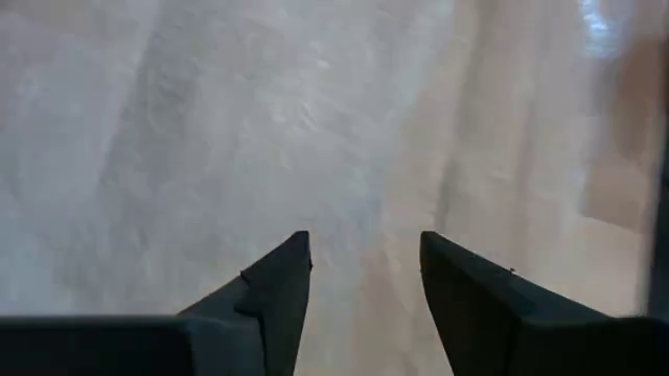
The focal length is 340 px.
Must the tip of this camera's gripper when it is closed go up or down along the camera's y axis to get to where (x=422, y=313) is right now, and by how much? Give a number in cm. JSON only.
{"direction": "down", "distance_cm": 5.1}

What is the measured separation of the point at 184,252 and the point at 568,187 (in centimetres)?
23.4

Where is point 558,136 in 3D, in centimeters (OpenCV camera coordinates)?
(14.4, -3.6, 21.8)

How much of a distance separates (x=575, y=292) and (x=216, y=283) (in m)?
0.214

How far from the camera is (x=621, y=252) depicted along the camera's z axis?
0.216 meters

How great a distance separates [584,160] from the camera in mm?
219

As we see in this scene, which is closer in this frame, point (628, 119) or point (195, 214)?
point (195, 214)

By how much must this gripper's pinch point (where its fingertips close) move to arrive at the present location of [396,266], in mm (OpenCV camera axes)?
(24, 24, 84)

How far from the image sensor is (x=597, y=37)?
0.228m

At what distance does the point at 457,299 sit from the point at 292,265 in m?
0.040

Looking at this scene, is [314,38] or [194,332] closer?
[194,332]

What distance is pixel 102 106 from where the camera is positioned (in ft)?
0.587

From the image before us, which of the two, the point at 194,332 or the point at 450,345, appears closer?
the point at 194,332

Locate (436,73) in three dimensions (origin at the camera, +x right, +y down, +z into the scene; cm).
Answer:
(6.2, -7.3, 20.9)

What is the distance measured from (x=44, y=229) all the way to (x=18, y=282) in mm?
27

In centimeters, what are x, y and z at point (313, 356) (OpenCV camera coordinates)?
(-1.3, 8.9, 18.0)

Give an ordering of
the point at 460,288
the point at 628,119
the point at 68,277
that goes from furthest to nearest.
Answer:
the point at 628,119 → the point at 68,277 → the point at 460,288

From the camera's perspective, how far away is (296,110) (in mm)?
195

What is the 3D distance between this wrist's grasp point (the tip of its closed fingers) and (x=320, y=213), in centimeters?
8.3

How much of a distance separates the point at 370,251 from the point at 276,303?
0.427ft

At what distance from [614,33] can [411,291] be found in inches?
8.87

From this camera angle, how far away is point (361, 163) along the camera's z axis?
7.75 inches

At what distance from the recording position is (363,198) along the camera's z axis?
0.638ft

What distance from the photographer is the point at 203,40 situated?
191mm

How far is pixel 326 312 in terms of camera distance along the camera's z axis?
0.184 metres

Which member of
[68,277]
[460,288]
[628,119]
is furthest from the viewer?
[628,119]

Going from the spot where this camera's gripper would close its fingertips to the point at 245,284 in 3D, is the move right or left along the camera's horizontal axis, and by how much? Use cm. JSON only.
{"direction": "left", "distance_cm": 2.9}
